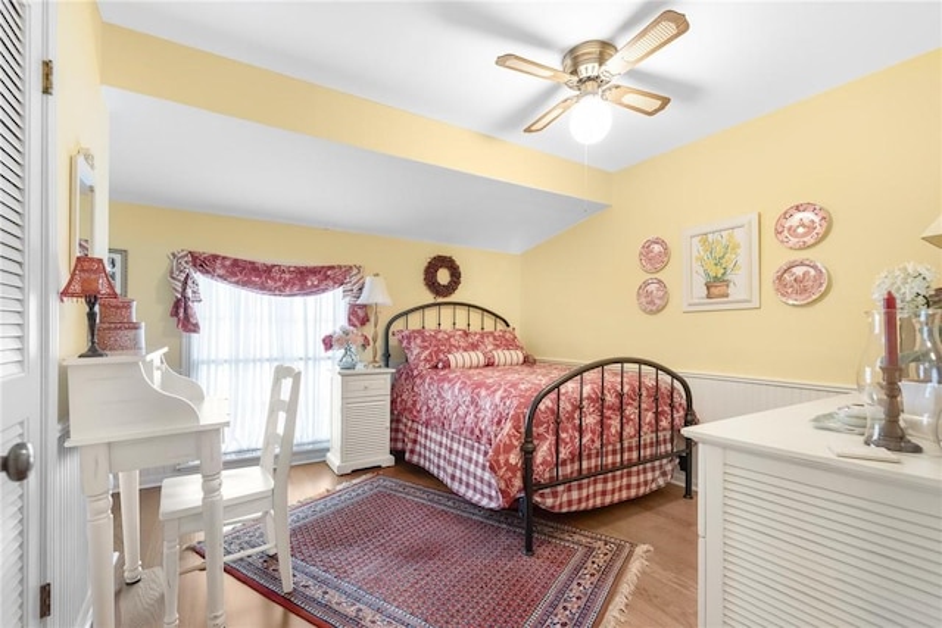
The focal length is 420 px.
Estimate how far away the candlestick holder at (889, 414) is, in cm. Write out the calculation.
Edge pixels: (886, 309), (912, 453)
Physical size: about 33.3 cm
Size in pixels = sqrt((912 - 886)^2 + (453 - 309)^2) = 146 px
Depth = focal length * physical size / size in pixels = 420 * 33.3 / 146 = 95.8 cm
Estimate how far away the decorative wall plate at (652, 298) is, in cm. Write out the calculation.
Edge pixels: (652, 277), (652, 315)
Physical size: about 30.6 cm
Size in pixels = 315 - 277 = 38 px
Depth = focal length * physical size / size in pixels = 420 * 30.6 / 38 = 338.2 cm
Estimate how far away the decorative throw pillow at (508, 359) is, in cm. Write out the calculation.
Edge pixels: (486, 358), (526, 358)
Physical size: about 38.0 cm
Size in pixels = 526 - 486 = 40 px
Depth = focal length * physical size / size in pixels = 420 * 38.0 / 40 = 399.0 cm
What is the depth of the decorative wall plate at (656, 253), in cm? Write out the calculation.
Edge pixels: (654, 236), (654, 273)
Physical size: about 30.2 cm
Size in pixels = 273 - 236 = 37 px
Depth = focal length * physical size / size in pixels = 420 * 30.2 / 37 = 342.8 cm
